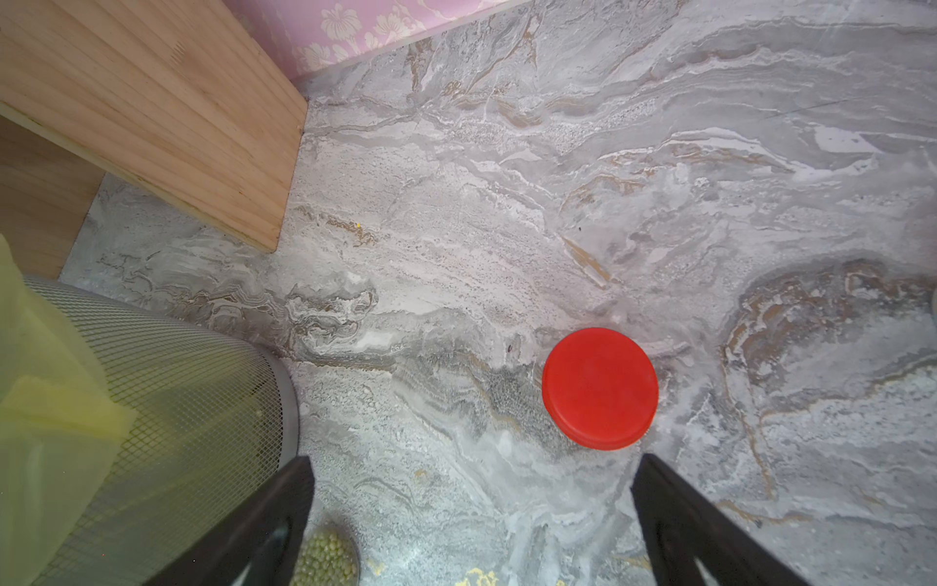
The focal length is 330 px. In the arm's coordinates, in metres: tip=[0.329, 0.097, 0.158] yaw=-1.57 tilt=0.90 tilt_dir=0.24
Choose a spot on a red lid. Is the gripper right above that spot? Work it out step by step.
Red lid: pixel (600, 379)
Spot straight below the gripper: (531, 454)
Gap right in the image ≈ 0.048 m
Gap up in the image ≈ 0.041 m
Image right, in the arm's axes = (cos(yaw), sin(yaw)) = (cos(-1.57), sin(-1.57)) = (0.001, -1.000)
Image up, in the arm's axes = (-sin(yaw), cos(yaw)) = (1.000, 0.001)
Move = gap right × image right + gap up × image up = 0.048 × (0.001, -1.000) + 0.041 × (1.000, 0.001) = (0.041, -0.048) m
Goal = tip + move = (0.329, 0.097) + (0.041, -0.048) = (0.370, 0.049) m
Distance to move = √(0.041² + (-0.048)²) = 0.063 m
Lined up (within 0.02 m)? 0.063 ≥ 0.02, so no
